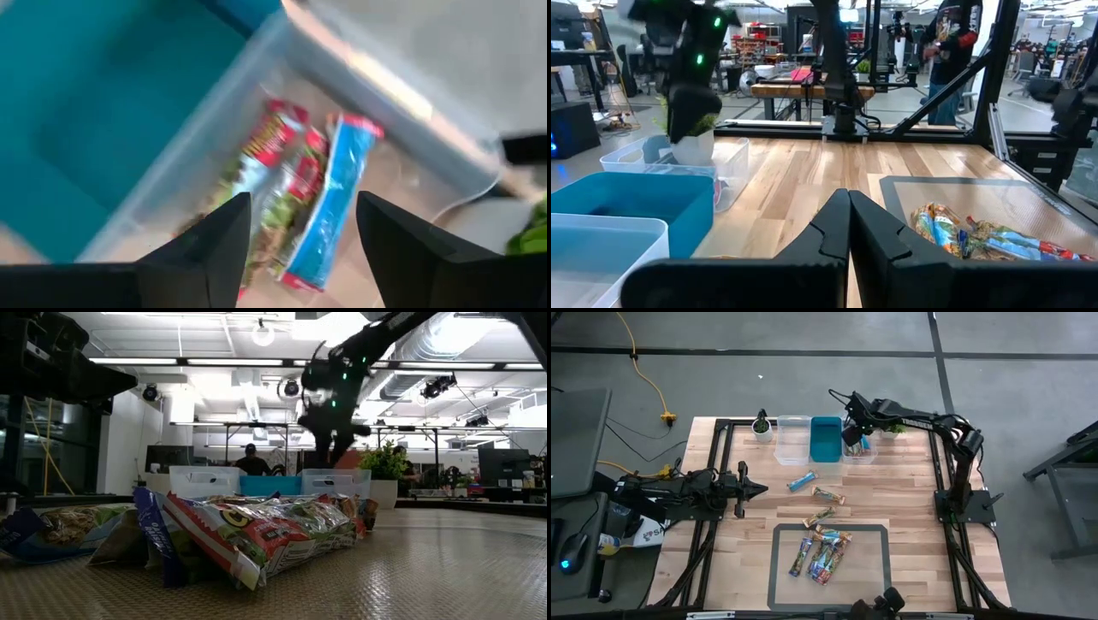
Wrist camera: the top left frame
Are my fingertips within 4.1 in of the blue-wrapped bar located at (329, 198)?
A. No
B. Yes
B
